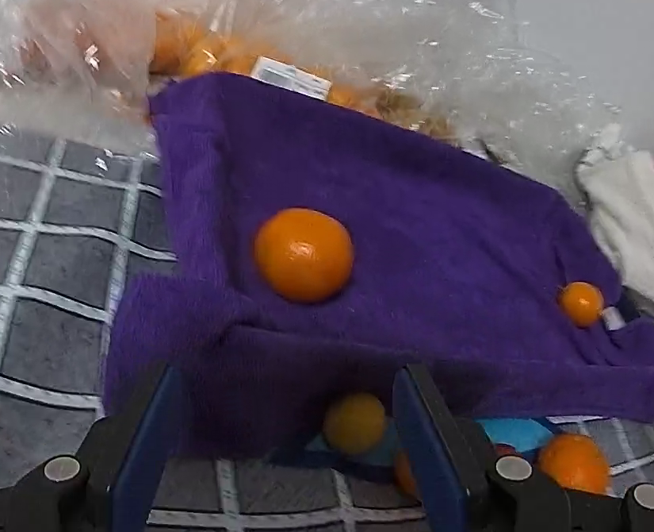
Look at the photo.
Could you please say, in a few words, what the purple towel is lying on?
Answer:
A grey and white checked surface
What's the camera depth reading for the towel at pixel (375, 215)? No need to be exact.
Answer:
31 cm.
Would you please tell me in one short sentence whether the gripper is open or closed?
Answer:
The gripper is open.
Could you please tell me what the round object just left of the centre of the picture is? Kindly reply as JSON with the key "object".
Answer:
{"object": "orange"}
